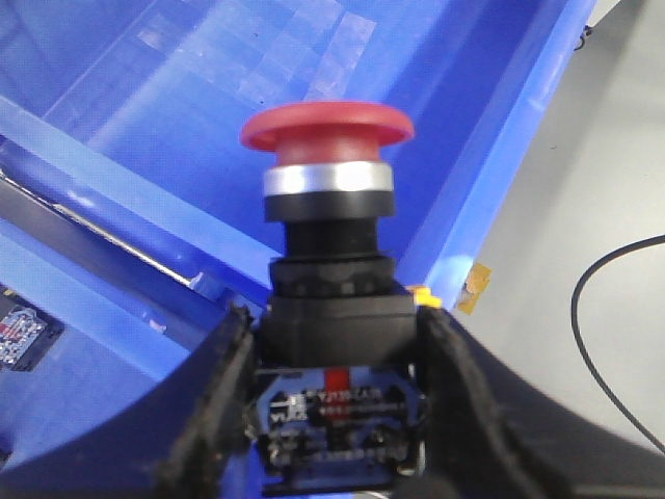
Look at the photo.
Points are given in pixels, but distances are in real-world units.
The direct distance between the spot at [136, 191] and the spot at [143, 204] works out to 0.6 cm.
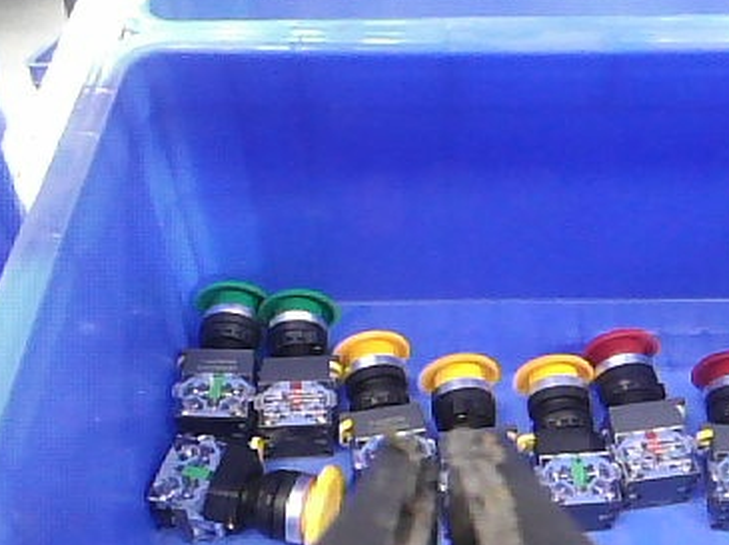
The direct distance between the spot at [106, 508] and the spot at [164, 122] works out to 16.2 cm.
